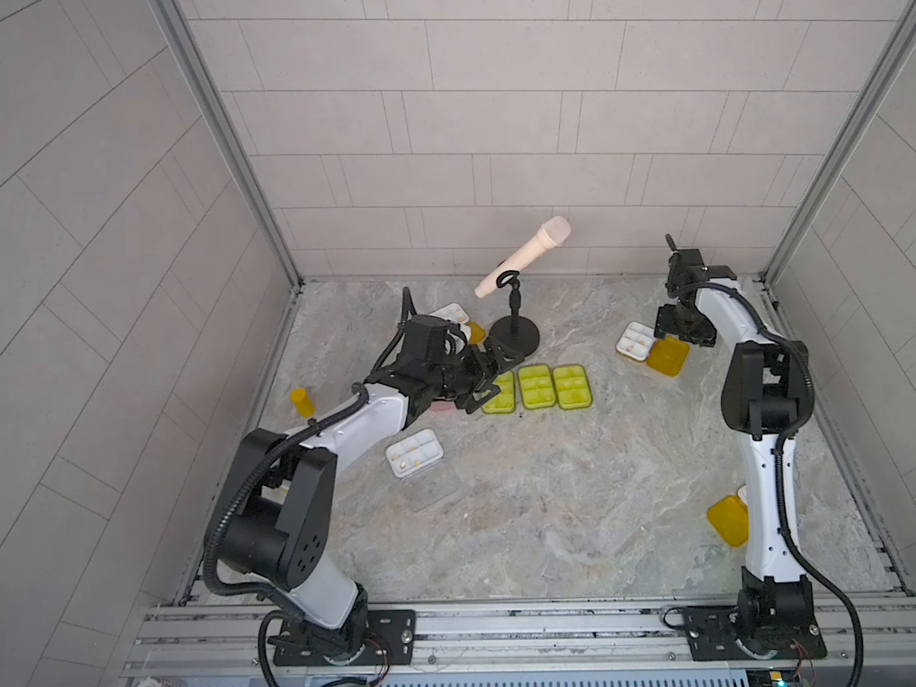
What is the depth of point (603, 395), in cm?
101.8
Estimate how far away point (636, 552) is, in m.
0.83
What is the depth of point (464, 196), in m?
1.09
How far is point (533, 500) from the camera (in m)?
0.88
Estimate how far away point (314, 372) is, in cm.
104.4
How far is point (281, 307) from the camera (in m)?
1.21
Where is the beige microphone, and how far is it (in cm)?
(553, 231), 86.5 cm
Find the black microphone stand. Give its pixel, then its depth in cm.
(522, 334), 111.3 cm
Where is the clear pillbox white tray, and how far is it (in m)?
(406, 455), 0.913 m
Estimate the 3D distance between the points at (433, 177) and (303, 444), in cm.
70.7
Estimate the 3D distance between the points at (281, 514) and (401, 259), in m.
0.84
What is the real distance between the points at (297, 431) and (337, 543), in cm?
42.0
